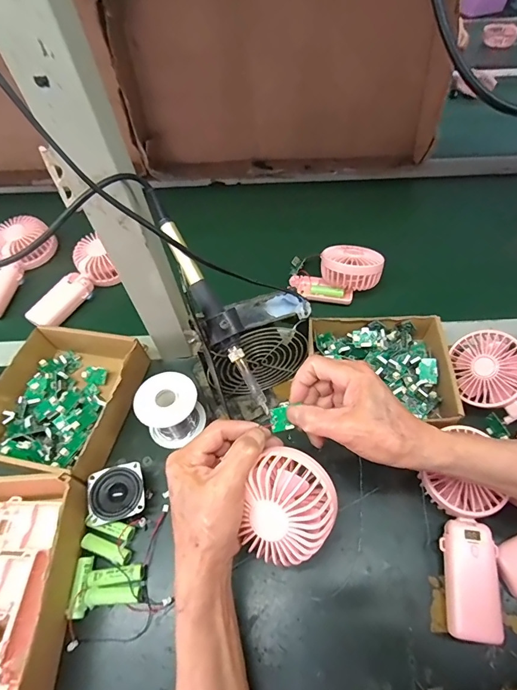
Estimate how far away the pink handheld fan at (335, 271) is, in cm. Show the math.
Edge pixels: (309, 300), (373, 249)
Physical size across the line of sight ≈ 12.0 cm
Size in the image = √((373 - 309)² + (300 - 249)²) = 82 px
Focal length ≈ 390 px
Depth = focal length × physical size / size in the image = 390 × 12.0 / 82 = 57.1 cm
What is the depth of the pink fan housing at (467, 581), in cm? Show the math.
Edge pixels: (465, 518), (476, 643)
Physical size across the line of sight ≈ 11.7 cm
Size in the image = √((476 - 465)² + (643 - 518)²) = 125 px
Depth = focal length × physical size / size in the image = 390 × 11.7 / 125 = 36.5 cm
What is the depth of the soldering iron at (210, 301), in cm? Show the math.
Edge pixels: (146, 198), (269, 410)
Physical size across the line of sight ≈ 20.6 cm
Size in the image = √((269 - 146)² + (410 - 198)²) = 245 px
Depth = focal length × physical size / size in the image = 390 × 20.6 / 245 = 32.8 cm
